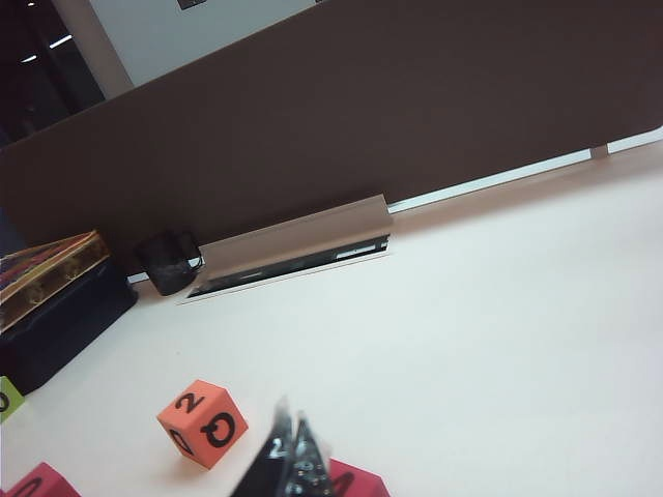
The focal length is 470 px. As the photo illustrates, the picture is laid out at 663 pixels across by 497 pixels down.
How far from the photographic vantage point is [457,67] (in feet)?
2.236

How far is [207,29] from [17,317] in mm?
849

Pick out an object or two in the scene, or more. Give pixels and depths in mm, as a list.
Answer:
- orange block (203,422): 427 mm

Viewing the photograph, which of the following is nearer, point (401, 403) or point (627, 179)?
point (401, 403)

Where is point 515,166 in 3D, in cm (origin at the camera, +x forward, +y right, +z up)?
(73.5, 27.6, 12.6)

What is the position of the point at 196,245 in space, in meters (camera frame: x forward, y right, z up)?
(0.909, -0.272, 0.002)

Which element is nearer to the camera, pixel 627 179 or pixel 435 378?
pixel 435 378

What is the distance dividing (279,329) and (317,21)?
0.443m

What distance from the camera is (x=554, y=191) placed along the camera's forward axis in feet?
2.199

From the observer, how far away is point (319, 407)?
0.449 metres

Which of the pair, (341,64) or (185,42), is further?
(185,42)

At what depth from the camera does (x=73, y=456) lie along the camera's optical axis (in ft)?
1.753

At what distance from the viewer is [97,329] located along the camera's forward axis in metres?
0.832

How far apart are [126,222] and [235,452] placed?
61.7 cm

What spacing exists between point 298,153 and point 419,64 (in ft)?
0.771

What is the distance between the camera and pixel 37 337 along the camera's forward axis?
0.737 metres

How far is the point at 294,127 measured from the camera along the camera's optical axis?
766 millimetres

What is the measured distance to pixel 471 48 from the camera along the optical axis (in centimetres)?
66.6
